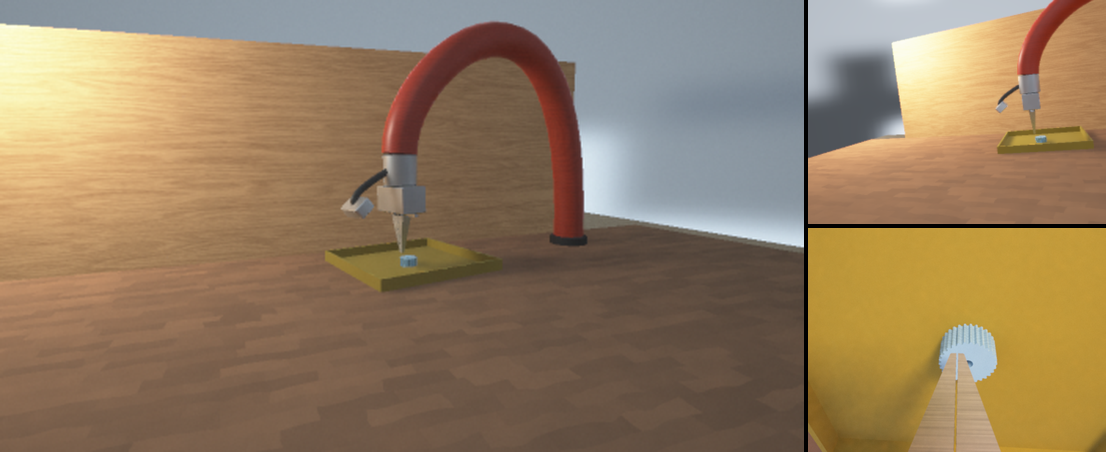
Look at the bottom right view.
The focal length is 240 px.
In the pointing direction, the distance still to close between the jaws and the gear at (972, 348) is 1.3 cm.
